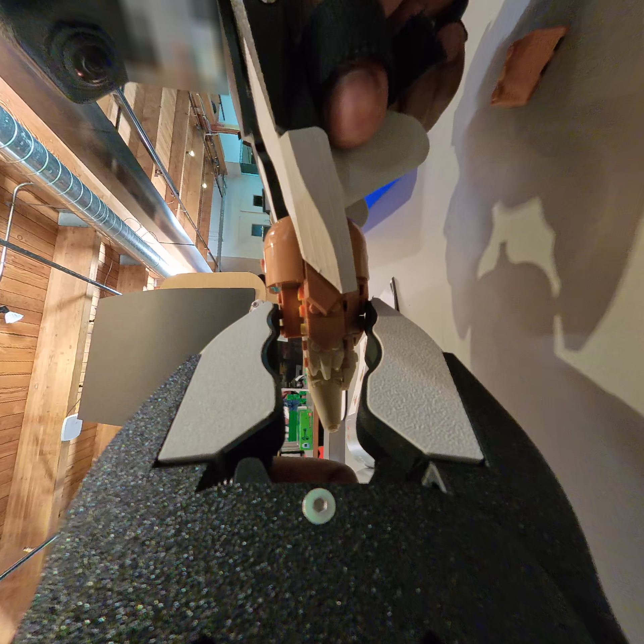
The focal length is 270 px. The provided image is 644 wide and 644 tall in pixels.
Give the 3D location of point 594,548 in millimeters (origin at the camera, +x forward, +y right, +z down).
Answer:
(97, 98, 81)

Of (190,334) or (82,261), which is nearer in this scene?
(190,334)

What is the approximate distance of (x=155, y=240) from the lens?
12.951ft

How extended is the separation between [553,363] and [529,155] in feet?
0.325

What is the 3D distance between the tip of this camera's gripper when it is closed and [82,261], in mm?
4120

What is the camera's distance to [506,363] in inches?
5.43

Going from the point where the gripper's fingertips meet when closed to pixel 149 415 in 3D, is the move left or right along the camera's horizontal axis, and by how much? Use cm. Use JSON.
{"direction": "left", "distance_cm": 4.4}

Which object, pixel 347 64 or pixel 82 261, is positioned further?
pixel 82 261

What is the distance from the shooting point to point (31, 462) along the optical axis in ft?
8.860

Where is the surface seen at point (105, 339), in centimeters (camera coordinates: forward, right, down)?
(62.2, -49.9, 4.0)

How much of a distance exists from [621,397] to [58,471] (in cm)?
414.1

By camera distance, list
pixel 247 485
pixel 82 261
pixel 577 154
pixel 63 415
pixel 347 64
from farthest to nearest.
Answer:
pixel 82 261, pixel 63 415, pixel 577 154, pixel 347 64, pixel 247 485

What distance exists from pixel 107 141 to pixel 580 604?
3661 millimetres

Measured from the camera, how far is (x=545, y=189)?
0.121 meters

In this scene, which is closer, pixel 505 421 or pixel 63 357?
pixel 505 421

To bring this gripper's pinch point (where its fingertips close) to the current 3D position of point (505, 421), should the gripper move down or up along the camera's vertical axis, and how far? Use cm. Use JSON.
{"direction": "down", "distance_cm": 3.5}

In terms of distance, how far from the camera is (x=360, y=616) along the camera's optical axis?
1.50 inches

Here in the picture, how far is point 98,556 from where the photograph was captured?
0.047 meters

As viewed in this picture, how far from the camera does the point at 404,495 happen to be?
0.051m

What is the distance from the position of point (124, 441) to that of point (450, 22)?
20.4 centimetres

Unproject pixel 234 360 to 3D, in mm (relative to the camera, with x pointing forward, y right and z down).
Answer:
(89, -29, 13)

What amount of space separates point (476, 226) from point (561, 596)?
0.549 feet

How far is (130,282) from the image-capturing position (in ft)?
14.027

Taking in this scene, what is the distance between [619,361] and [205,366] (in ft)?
0.458

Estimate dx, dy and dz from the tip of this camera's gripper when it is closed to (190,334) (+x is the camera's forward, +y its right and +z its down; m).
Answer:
(0.414, -0.270, 0.036)

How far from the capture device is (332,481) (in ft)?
0.358

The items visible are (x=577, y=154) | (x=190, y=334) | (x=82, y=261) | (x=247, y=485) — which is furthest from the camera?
(x=82, y=261)
